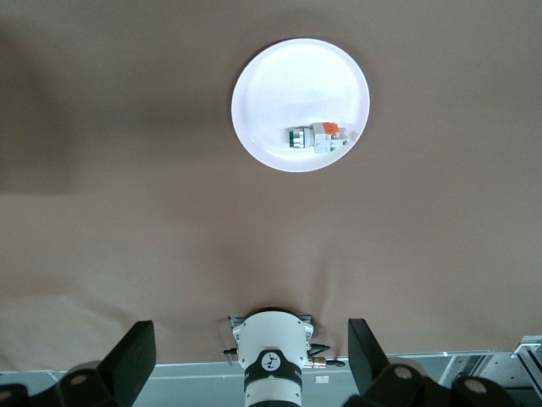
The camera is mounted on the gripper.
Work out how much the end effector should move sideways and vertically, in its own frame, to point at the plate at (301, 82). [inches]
Right: 2.0 inches, up: 7.4 inches.

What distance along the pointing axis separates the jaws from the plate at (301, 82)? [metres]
0.287 metres.

